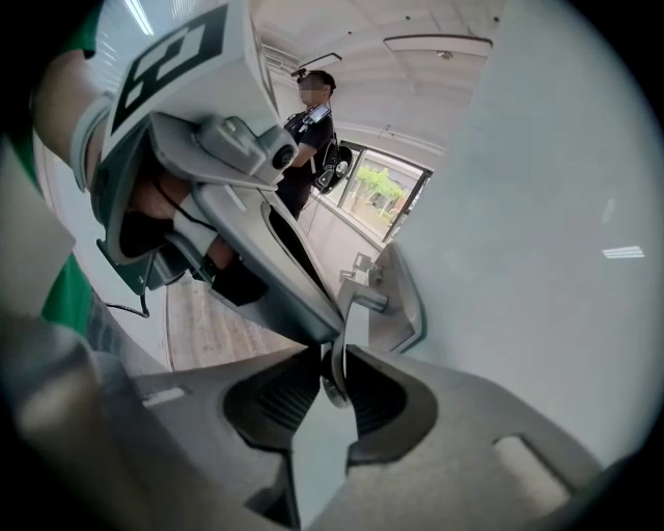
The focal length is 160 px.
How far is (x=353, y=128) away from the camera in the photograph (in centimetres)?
270.3

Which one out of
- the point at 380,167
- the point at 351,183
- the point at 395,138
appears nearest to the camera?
the point at 395,138

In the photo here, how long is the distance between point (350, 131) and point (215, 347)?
14.043 ft

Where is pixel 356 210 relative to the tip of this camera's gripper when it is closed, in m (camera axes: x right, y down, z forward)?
(0.566, -1.347, 3.405)

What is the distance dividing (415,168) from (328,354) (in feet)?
10.903

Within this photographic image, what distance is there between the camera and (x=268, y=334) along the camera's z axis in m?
1.003

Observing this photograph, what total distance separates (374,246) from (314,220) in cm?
122.7

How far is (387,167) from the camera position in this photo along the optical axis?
279.2 centimetres

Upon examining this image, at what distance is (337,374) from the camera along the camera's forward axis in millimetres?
94

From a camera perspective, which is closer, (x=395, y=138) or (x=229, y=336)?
(x=229, y=336)

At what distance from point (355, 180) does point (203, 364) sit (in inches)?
155.81

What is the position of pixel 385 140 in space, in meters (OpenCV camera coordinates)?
(1.027, -2.424, 2.488)

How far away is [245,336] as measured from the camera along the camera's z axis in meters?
0.924

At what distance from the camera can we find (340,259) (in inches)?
85.52

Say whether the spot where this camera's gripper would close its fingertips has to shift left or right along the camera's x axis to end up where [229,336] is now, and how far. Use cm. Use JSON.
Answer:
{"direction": "left", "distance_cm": 65.7}

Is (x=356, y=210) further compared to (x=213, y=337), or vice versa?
(x=356, y=210)

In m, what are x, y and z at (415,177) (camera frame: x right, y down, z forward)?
(1.515, -1.602, 2.455)

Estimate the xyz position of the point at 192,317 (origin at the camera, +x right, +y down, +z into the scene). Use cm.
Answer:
(-92.1, 34.5, 80.7)

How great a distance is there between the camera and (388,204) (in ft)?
9.637

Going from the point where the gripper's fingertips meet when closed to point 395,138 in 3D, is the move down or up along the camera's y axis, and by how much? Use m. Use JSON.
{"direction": "up", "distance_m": 2.340}

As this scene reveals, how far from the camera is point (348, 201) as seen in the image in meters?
3.651

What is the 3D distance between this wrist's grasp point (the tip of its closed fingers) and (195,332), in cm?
113.7

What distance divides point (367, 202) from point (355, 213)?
1.294 feet

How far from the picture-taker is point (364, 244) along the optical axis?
2867 mm

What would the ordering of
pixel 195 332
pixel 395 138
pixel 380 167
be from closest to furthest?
pixel 195 332 < pixel 395 138 < pixel 380 167

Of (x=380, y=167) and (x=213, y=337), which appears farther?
(x=380, y=167)

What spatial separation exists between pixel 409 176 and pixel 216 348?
3.520 m
